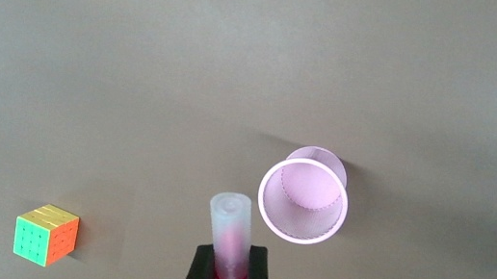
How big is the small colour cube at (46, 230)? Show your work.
Real size ≈ 9.5 cm
Edges: (41, 266), (50, 204)
Size in the image = √((50 − 41)² + (266 − 204)²) = 63 px
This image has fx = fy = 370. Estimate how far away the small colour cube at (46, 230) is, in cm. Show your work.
Depth = focal length × real size ÷ size in the image = 370 × 9.5 ÷ 63 = 55.8 cm
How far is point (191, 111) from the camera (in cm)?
49.7
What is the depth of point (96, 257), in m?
0.58
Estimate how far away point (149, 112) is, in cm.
51.4
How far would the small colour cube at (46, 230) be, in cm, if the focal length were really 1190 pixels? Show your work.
Depth = focal length × real size ÷ size in the image = 1190 × 9.5 ÷ 63 = 179.4 cm
